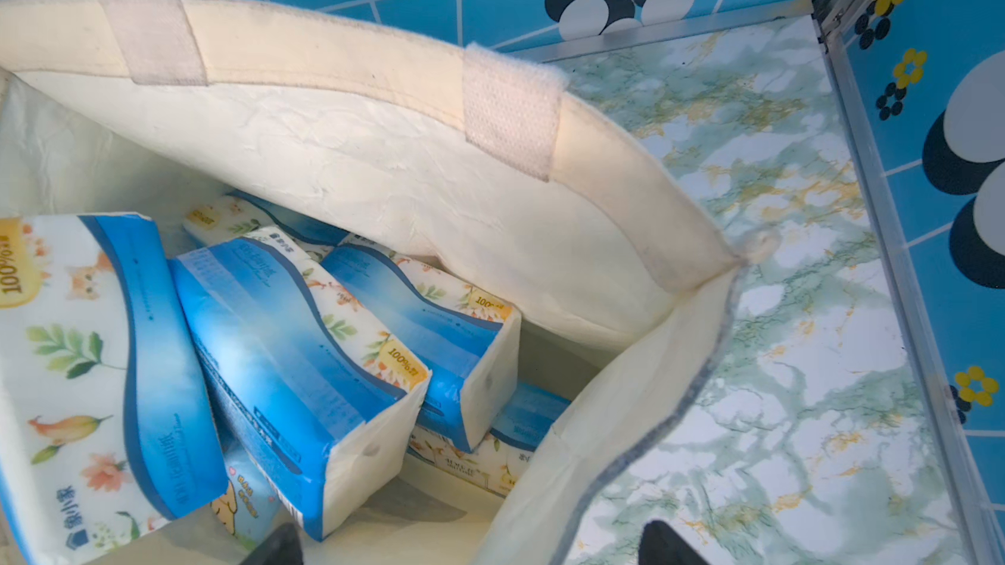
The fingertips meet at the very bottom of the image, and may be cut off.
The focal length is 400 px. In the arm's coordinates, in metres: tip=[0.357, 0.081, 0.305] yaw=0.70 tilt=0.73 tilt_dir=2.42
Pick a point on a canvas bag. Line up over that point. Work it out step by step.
Canvas bag: at (137, 98)
Spot straight below the gripper: (504, 462)
Offset right in the image ~ -0.163 m
Offset up in the image ~ 0.168 m
Image right, in the arm's axes = (cos(yaw), sin(yaw)) = (cos(0.70), sin(0.70)) = (0.765, 0.644)
Image up, in the arm's axes = (-sin(yaw), cos(yaw)) = (-0.644, 0.765)
Move = offset right * image right + offset up * image up = -0.163 * (0.765, 0.644) + 0.168 * (-0.644, 0.765) = (-0.233, 0.024) m
Target = tip + move = (0.357, 0.081) + (-0.233, 0.024) = (0.124, 0.105) m
Length of the move = sqrt((-0.233)**2 + 0.024**2) = 0.234 m
Lined up already (within 0.02 m)? 0.234 >= 0.02, so no
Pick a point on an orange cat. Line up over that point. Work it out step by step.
Orange cat: at (86, 274)
Spot straight below the gripper: (504, 462)
Offset right in the image ~ -0.174 m
Offset up in the image ~ 0.085 m
Image right, in the arm's axes = (cos(yaw), sin(yaw)) = (cos(0.70), sin(0.70)) = (0.765, 0.644)
Image up, in the arm's axes = (-sin(yaw), cos(yaw)) = (-0.644, 0.765)
Move = offset right * image right + offset up * image up = -0.174 * (0.765, 0.644) + 0.085 * (-0.644, 0.765) = (-0.188, -0.047) m
Target = tip + move = (0.357, 0.081) + (-0.188, -0.047) = (0.169, 0.034) m
Length of the move = sqrt((-0.188)**2 + (-0.047)**2) = 0.194 m
Lined up already (within 0.02 m)? 0.194 >= 0.02, so no
